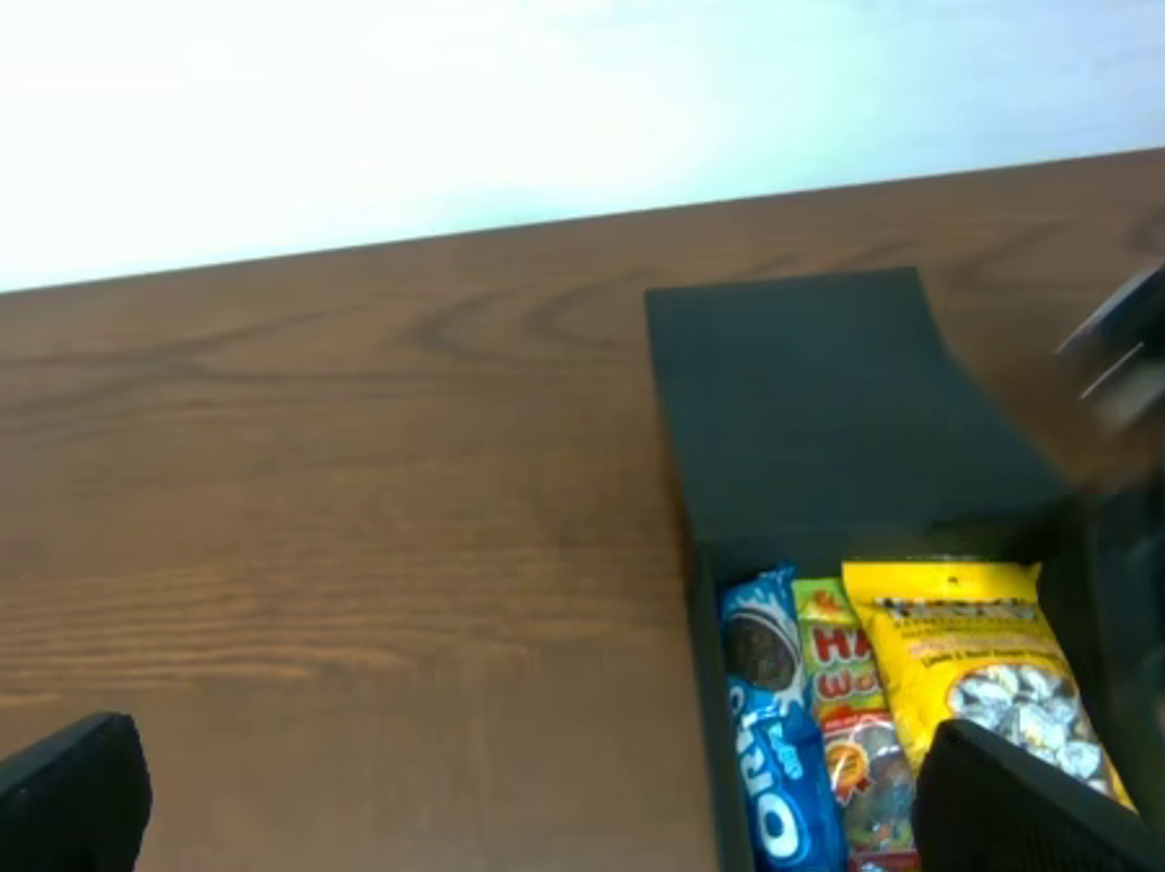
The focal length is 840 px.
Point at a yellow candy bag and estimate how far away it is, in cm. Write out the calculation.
Location: (969, 655)
Edges: (896, 722), (1061, 655)
Size in the image = √((1061 − 896)² + (722 − 655)²) = 178 px
Actual size ≈ 8.9 cm
Depth = focal length × actual size ÷ size in the image = 840 × 8.9 ÷ 178 = 42.0 cm
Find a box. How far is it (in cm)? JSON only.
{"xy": [855, 459], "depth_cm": 48.1}
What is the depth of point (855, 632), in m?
0.469
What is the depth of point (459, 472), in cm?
56.9
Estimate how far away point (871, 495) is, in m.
0.454
